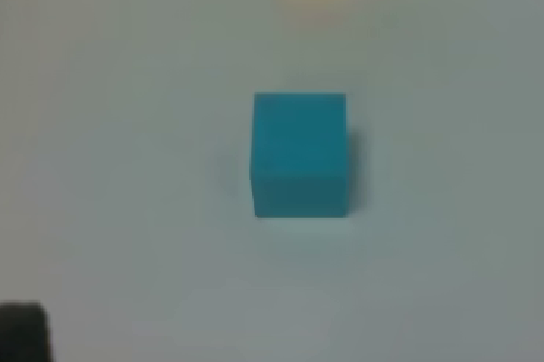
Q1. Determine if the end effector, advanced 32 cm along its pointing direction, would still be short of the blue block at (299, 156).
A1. no

